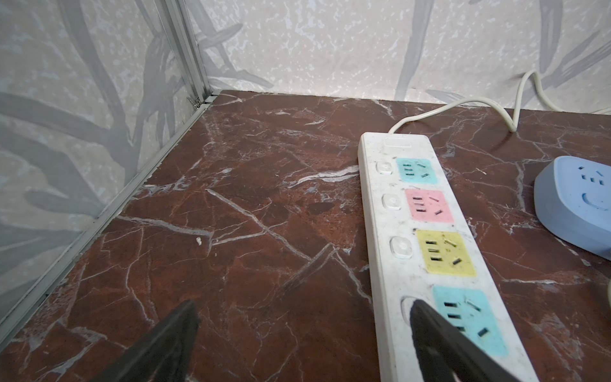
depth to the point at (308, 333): 15.5 cm
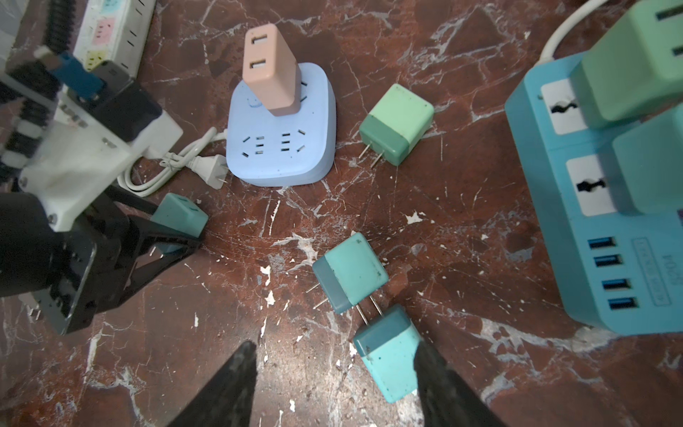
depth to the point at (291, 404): 20.1 cm
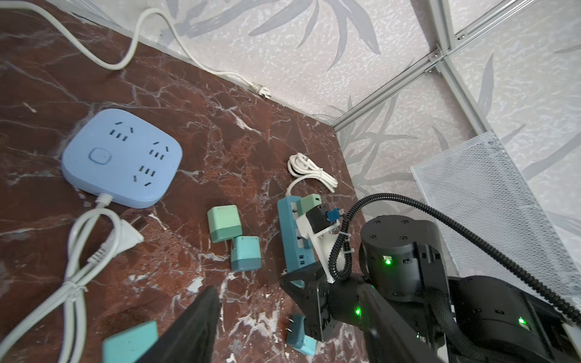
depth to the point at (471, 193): 51.5 cm
